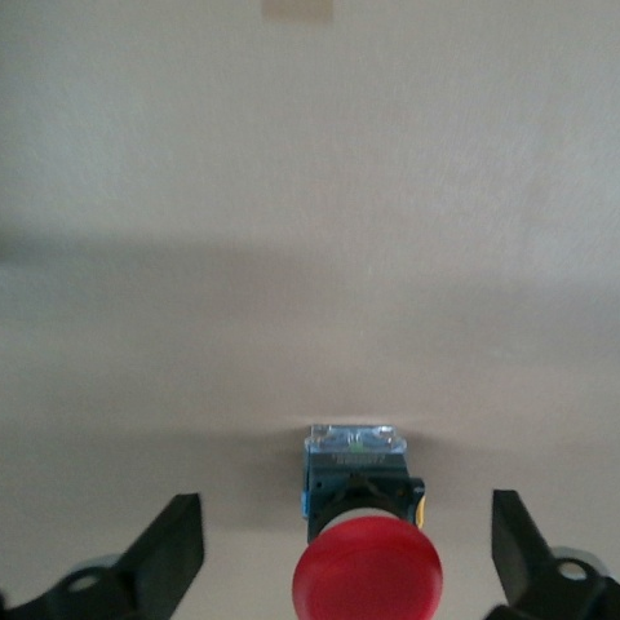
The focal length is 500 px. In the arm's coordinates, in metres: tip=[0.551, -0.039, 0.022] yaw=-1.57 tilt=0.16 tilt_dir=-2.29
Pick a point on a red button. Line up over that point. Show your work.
Red button: pixel (366, 574)
Where the gripper would land: (349, 504)
Offset right in the picture ~ 0.002 m
Offset up in the picture ~ 0.007 m (measured in the arm's xy plane; from this camera angle, the point appears below the landing spot)
Picture right, in the arm's axes = (cos(yaw), sin(yaw)) = (cos(-1.57), sin(-1.57)) = (0.001, -1.000)
Picture up, in the arm's axes = (-sin(yaw), cos(yaw)) = (1.000, 0.001)
Move = offset right * picture right + offset up * picture up = 0.002 * (0.001, -1.000) + 0.007 * (1.000, 0.001) = (0.007, -0.002) m
New position = tip + move = (0.551, -0.039) + (0.007, -0.002) = (0.558, -0.041) m
Distance to move = sqrt(0.007**2 + (-0.002)**2) = 0.007 m
Lined up already (within 0.02 m)? 0.007 < 0.02, so yes
